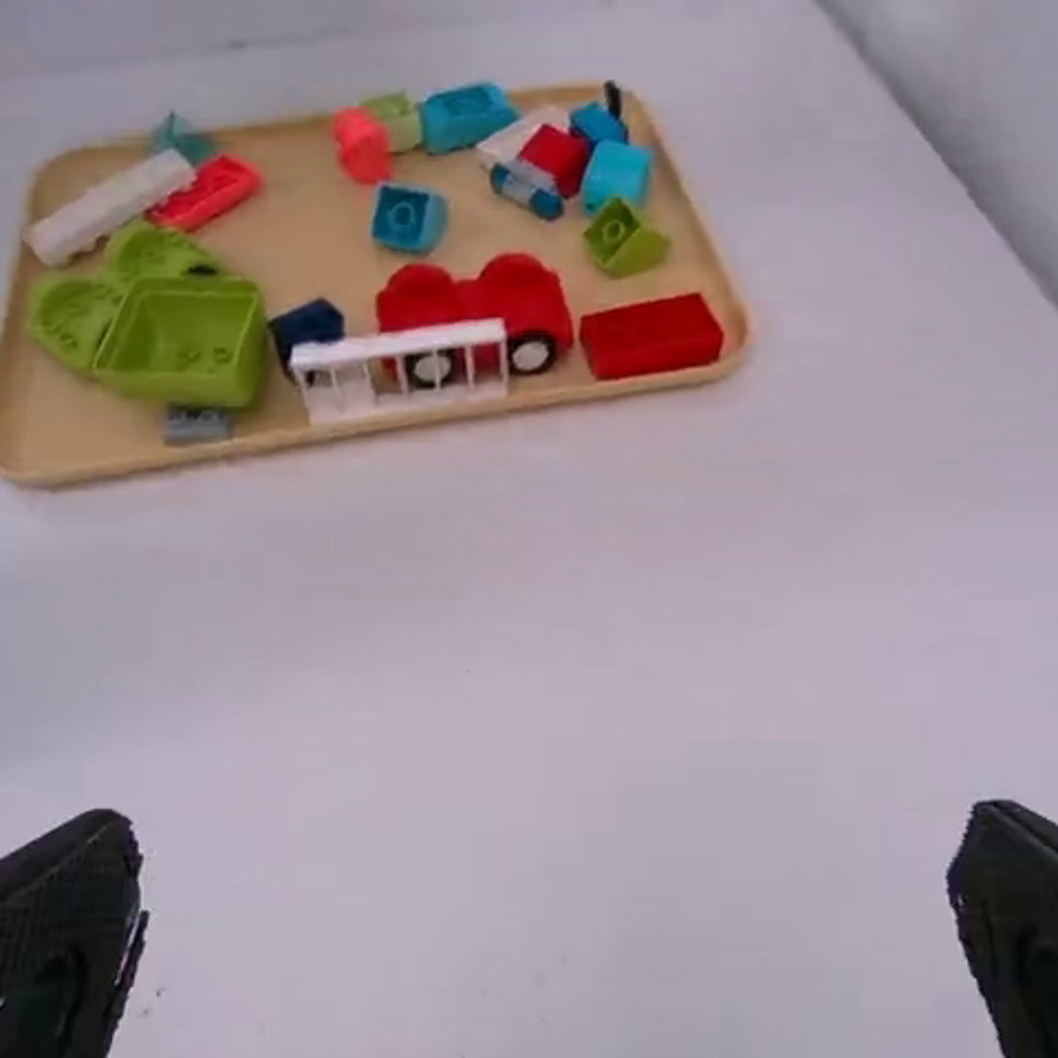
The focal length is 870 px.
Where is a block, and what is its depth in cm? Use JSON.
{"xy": [408, 214], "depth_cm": 48.0}
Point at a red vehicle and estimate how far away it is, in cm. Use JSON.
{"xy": [516, 292], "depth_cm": 42.9}
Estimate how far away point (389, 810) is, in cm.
31.9
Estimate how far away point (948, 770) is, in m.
0.33
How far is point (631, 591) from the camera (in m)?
0.37
